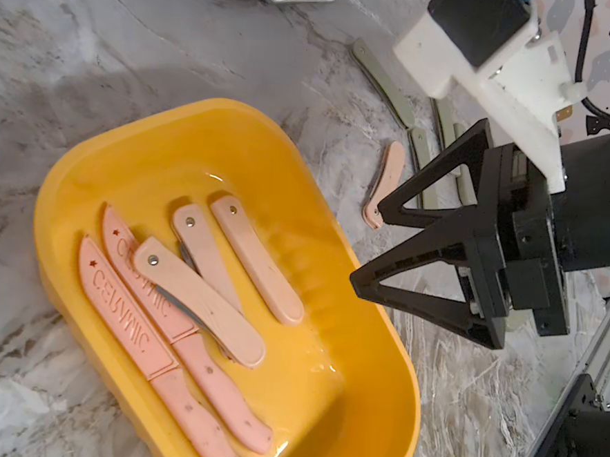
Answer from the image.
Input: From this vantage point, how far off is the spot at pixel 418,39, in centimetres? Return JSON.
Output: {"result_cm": 18.3}
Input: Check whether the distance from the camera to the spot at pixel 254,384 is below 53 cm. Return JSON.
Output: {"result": true}
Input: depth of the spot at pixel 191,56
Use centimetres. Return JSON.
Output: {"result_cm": 35.4}
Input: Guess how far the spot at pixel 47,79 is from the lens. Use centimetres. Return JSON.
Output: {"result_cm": 28.8}
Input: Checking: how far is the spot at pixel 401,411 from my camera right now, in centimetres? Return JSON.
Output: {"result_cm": 31.0}
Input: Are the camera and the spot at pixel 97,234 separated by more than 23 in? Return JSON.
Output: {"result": false}
